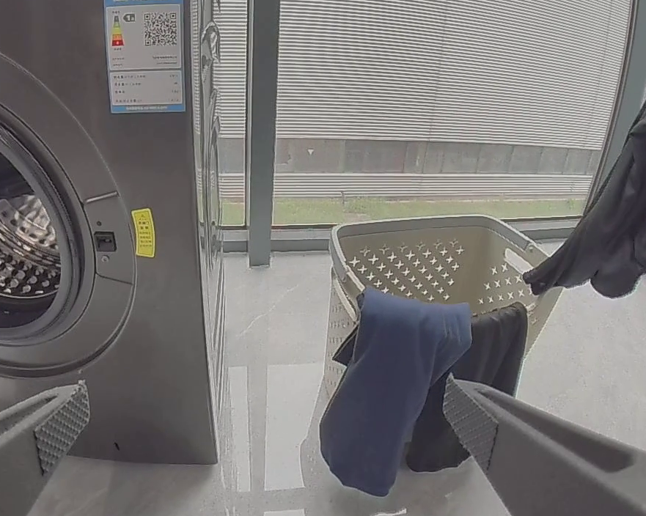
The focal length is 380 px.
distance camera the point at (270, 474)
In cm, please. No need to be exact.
63
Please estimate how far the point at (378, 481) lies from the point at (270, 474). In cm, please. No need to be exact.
21
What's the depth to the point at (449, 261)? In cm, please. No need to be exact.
80
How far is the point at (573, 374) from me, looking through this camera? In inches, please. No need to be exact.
35
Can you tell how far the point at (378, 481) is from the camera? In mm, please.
526
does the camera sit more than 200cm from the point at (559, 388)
Nope.
